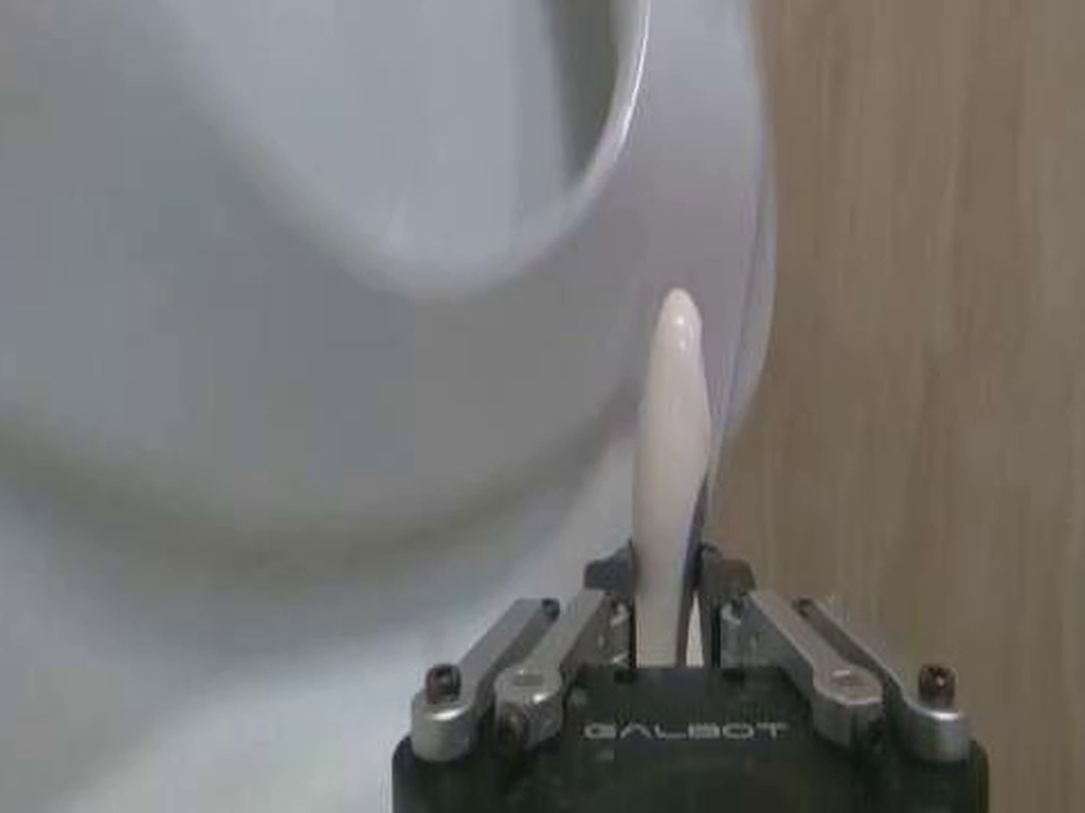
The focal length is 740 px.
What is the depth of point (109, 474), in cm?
18.8
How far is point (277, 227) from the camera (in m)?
0.203
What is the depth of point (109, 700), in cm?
20.1
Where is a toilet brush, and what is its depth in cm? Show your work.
Position in the image: (673, 444)
Edges: (636, 475), (708, 479)
Size in pixels = √((708 − 636)² + (479 − 475)²) = 72 px
True size ≈ 1.9 cm
Depth = focal length × true size / size in pixels = 740 × 1.9 / 72 = 19.5 cm
